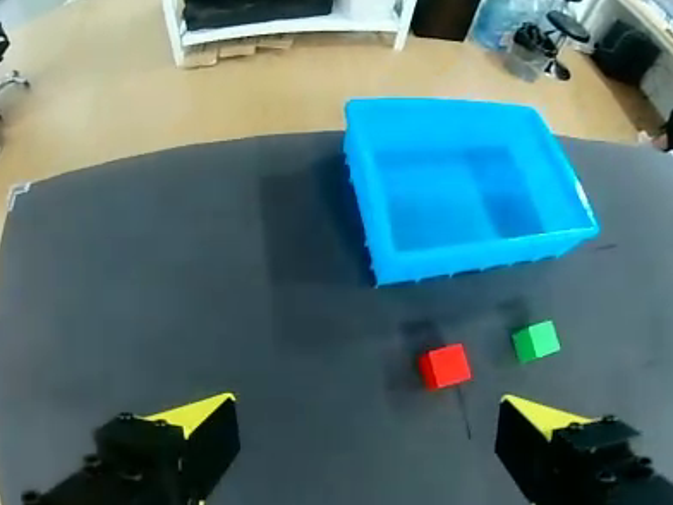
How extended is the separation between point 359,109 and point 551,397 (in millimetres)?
330

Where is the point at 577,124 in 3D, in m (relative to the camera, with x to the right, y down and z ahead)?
(1.287, -0.719, 1.555)

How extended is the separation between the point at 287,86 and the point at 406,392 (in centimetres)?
142.4

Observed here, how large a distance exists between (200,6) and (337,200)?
154.0 centimetres

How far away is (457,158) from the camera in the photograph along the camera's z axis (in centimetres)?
38.5

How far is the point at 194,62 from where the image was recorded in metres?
1.44

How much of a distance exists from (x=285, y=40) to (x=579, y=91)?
68.85 inches

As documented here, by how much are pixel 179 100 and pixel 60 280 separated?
132.5 centimetres

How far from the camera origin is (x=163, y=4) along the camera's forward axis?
1172 mm

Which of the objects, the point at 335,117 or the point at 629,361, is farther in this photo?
the point at 335,117

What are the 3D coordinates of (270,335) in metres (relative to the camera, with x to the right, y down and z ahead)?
(-0.056, 0.069, 0.294)

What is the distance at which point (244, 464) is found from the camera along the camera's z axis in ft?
0.81

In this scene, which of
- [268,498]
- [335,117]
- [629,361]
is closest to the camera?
[268,498]

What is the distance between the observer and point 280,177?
14.29 inches

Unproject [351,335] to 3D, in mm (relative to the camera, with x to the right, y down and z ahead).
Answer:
(12, 70, 299)

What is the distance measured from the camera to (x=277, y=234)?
1.099 feet

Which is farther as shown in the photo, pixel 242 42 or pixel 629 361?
pixel 242 42

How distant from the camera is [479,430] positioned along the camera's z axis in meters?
0.27

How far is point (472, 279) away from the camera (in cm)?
32.9

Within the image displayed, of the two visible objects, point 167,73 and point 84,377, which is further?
point 167,73

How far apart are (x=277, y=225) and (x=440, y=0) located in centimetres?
181.3

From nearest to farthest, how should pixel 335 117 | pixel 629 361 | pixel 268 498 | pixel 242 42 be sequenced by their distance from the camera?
pixel 268 498 → pixel 629 361 → pixel 335 117 → pixel 242 42

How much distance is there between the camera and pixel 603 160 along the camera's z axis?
0.43 meters
